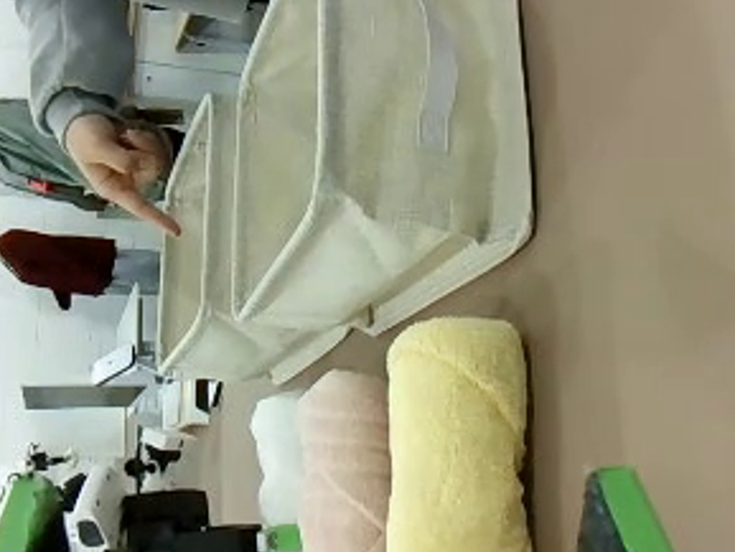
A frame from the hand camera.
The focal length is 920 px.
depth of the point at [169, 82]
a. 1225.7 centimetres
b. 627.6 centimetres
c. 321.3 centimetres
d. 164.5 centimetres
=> c
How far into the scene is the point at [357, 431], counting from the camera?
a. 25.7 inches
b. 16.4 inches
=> a
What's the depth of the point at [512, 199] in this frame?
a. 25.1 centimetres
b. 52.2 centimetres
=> b
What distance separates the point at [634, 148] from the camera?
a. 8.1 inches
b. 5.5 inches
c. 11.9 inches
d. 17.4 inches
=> d
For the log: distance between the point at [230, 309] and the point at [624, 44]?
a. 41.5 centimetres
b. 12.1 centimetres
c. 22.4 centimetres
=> a
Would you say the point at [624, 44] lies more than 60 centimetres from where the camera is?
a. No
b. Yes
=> a
